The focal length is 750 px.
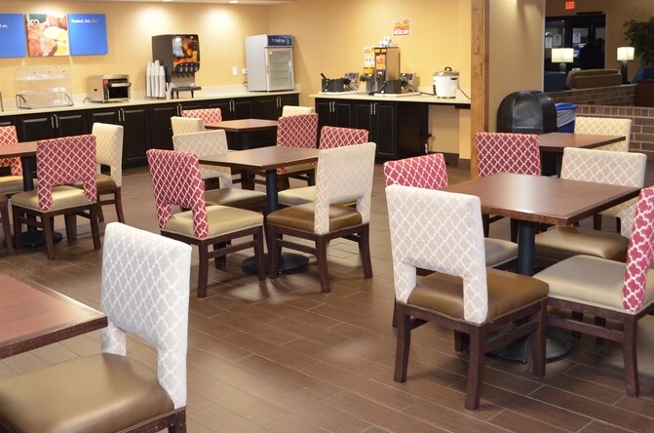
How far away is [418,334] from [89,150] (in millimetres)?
3393

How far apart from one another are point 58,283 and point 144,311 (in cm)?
321

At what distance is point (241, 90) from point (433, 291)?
9.33 m

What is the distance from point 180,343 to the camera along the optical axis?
2.44 meters

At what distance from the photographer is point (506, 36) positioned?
9029 mm

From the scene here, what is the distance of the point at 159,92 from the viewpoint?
10.9 meters

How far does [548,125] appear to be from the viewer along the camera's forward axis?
27.6 ft

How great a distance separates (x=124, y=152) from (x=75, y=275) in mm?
5009

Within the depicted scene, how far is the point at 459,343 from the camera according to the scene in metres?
4.01

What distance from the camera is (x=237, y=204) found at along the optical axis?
5.83 m

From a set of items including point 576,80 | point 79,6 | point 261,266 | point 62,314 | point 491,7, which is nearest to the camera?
point 62,314

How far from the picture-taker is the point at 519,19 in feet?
30.3

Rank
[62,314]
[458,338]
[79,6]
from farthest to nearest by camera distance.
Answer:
[79,6], [458,338], [62,314]

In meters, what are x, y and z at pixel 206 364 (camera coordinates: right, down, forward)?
(-0.63, 0.77, 3.96)

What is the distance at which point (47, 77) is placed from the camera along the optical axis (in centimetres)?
1018

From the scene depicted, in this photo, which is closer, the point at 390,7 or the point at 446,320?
the point at 446,320

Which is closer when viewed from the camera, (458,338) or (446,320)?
(446,320)

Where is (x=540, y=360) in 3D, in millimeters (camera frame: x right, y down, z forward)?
(1036, 695, 3665)

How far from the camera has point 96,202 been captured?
248 inches

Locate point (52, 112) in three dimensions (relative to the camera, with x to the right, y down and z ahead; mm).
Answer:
(-3551, -1342, 9566)

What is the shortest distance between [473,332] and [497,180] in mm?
1509

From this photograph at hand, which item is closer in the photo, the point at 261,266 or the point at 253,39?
the point at 261,266

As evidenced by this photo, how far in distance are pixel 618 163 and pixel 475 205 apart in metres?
1.88
